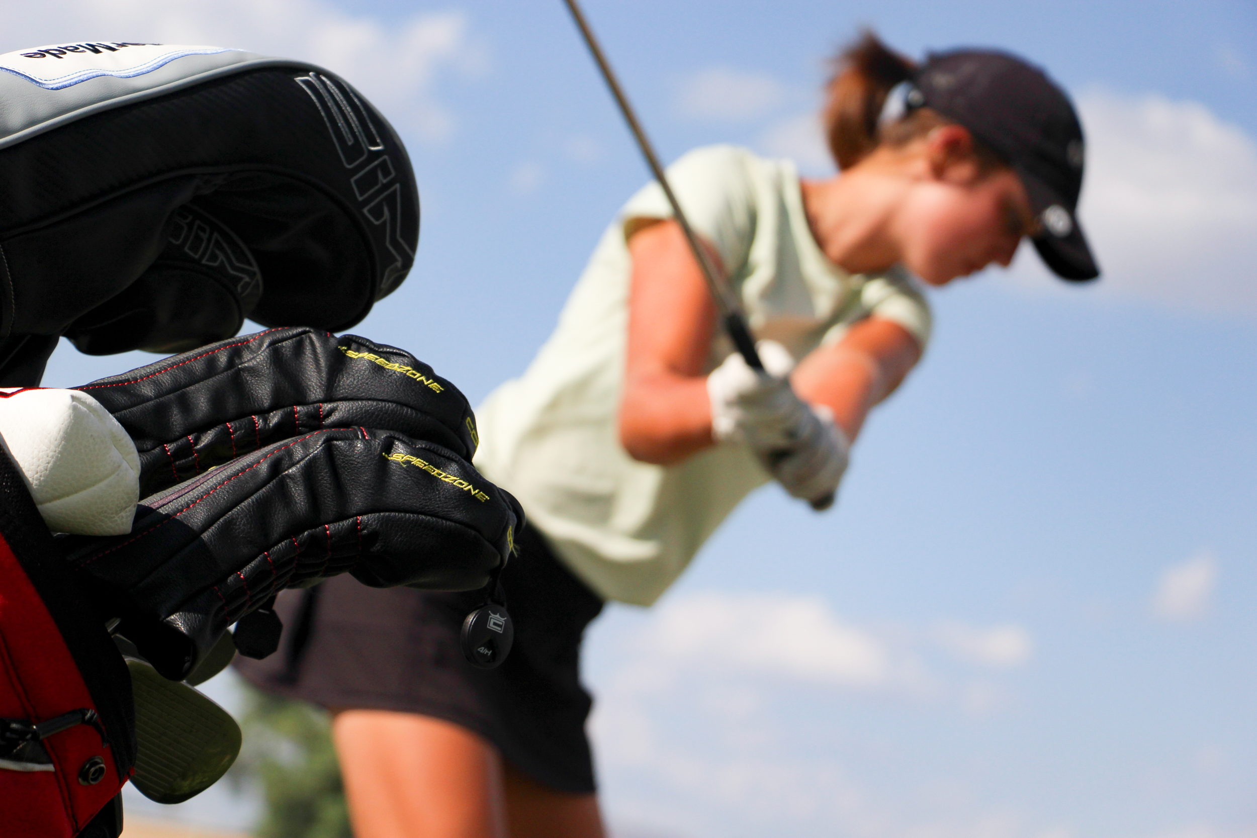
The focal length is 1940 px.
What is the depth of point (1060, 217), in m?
2.030
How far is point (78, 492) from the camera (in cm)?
111.4
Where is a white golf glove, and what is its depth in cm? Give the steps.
Location: (777, 422)
Edges: (723, 362), (836, 489)
Size in the image = sqrt((836 - 723)^2 + (489 - 362)^2) = 170 px
Real size ≈ 15.9 cm
Depth = focal length * real size / size in the image = 1940 * 15.9 / 170 = 181.4 cm
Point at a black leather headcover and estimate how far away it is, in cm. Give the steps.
Location: (297, 534)
Edges: (89, 583), (504, 492)
Size in the image = sqrt((504 - 89)^2 + (583 - 492)^2) = 425 px
Real size ≈ 25.8 cm
Depth = focal length * real size / size in the image = 1940 * 25.8 / 425 = 117.8 cm
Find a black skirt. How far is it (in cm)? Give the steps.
Location: (435, 670)
Edges: (237, 657), (584, 687)
Size in the image = sqrt((584 - 237)^2 + (687 - 657)^2) = 348 px
Real size ≈ 31.7 cm
Depth = focal length * real size / size in the image = 1940 * 31.7 / 348 = 176.7 cm
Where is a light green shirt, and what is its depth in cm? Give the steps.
Location: (589, 376)
Edges: (551, 542), (800, 195)
Size in the image = sqrt((800 - 551)^2 + (542 - 195)^2) = 427 px
Real size ≈ 41.1 cm
Depth = focal length * real size / size in the image = 1940 * 41.1 / 427 = 186.7 cm
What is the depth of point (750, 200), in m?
1.901
